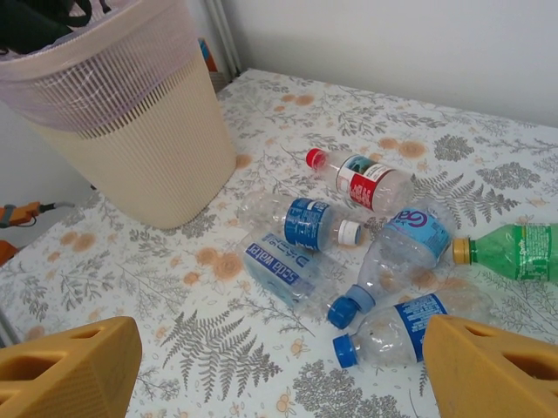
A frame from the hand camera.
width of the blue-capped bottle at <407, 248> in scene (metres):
0.06
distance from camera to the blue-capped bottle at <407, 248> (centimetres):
40
